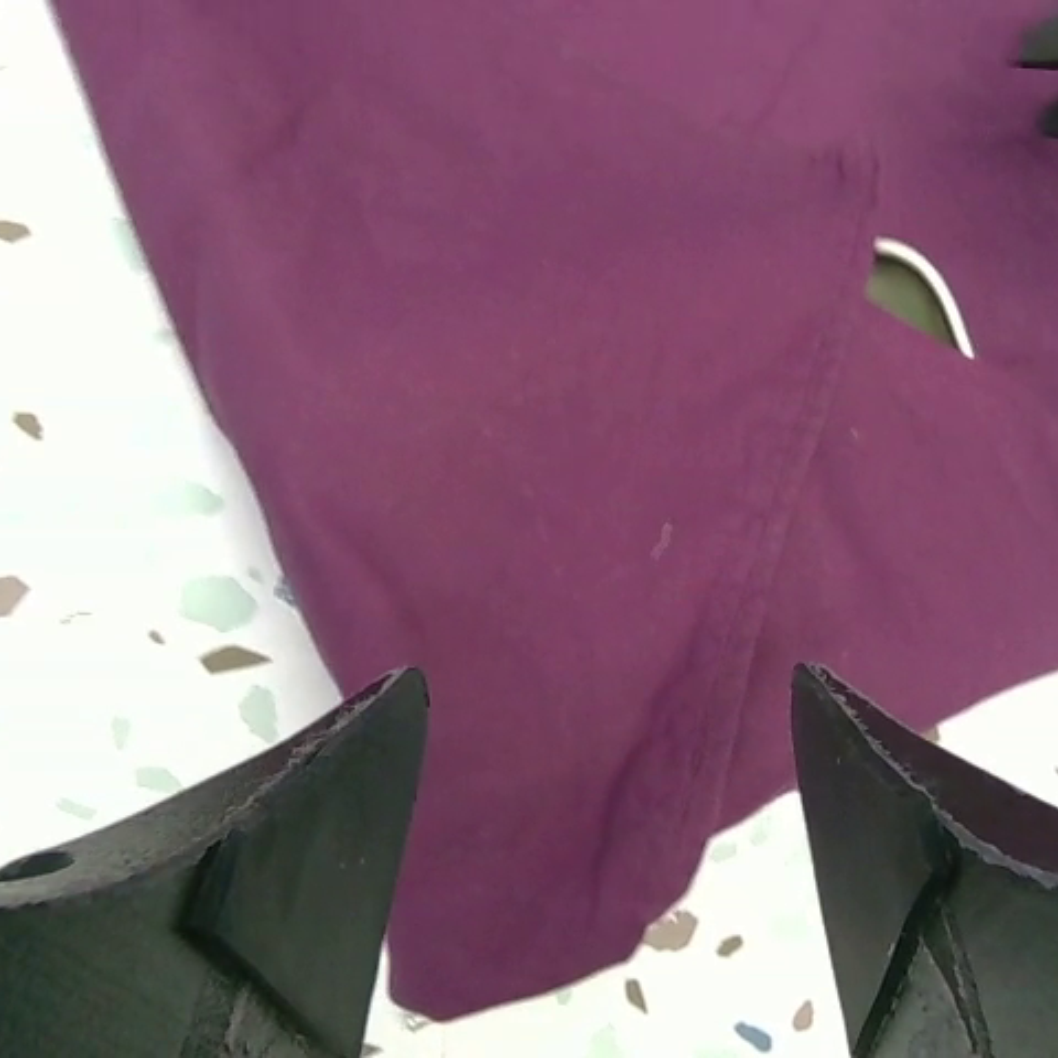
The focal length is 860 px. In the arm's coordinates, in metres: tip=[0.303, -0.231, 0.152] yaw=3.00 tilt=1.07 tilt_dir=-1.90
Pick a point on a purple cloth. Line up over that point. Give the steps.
Purple cloth: at (596, 452)
Spot straight below the gripper: (512, 689)
Offset right in the image ≈ 0.022 m
Offset up in the image ≈ 0.070 m
Image right, in the arm's axes = (cos(yaw), sin(yaw)) = (cos(3.00), sin(3.00)) = (-0.990, 0.141)
Image up, in the arm's axes = (-sin(yaw), cos(yaw)) = (-0.141, -0.990)
Move = offset right × image right + offset up × image up = 0.022 × (-0.990, 0.141) + 0.070 × (-0.141, -0.990) = (-0.032, -0.066) m
New position = tip + move = (0.303, -0.231) + (-0.032, -0.066) = (0.271, -0.297) m
Distance to move = √((-0.032)² + (-0.066)²) = 0.073 m
Lined up before moving (within 0.02 m)? 0.073 ≥ 0.02, so no
